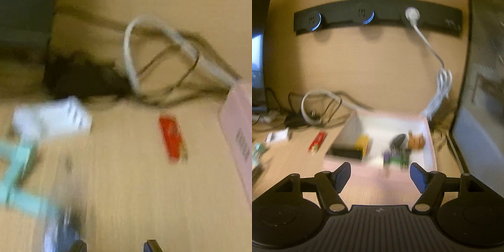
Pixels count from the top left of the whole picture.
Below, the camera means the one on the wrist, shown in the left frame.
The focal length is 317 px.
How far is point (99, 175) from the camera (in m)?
0.320
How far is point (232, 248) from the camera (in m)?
0.284
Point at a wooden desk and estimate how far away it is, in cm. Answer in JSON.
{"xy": [197, 213], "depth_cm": 30.8}
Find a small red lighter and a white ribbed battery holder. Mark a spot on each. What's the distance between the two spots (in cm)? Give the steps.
Small red lighter: pixel (172, 143), depth ~ 36.7 cm
White ribbed battery holder: pixel (52, 120), depth ~ 34.8 cm
Gap in the image plane ~ 14.1 cm
Depth gap = 36.7 - 34.8 = 1.9 cm
Distance = sqrt(gap in the image plane**2 + depth gap**2) = sqrt(14.1**2 + 1.9**2) = 14.2 cm
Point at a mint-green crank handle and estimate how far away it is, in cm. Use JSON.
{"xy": [11, 179], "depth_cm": 26.5}
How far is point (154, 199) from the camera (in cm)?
31.1
